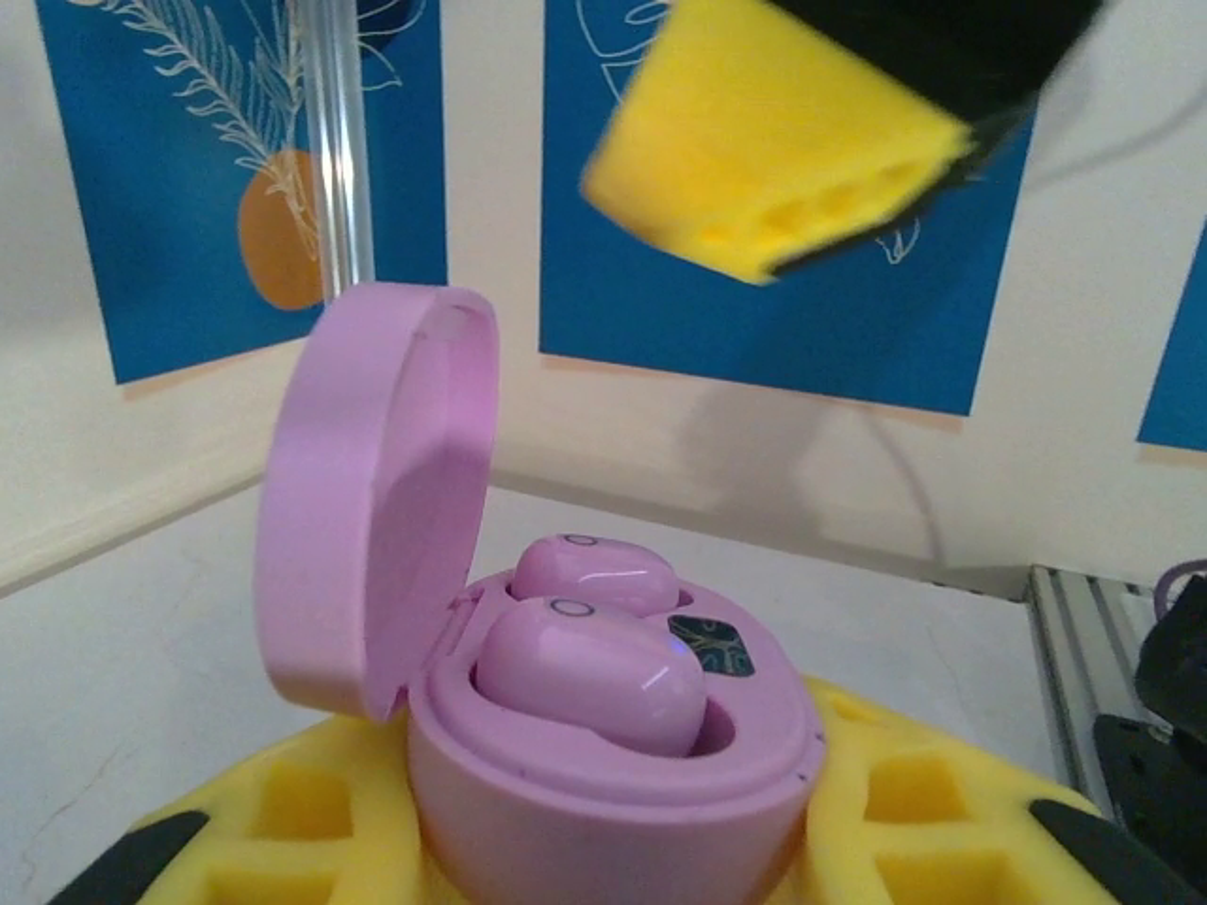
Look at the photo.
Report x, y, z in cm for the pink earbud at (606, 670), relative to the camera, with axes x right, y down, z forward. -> (0.0, 1.8, 6.1)
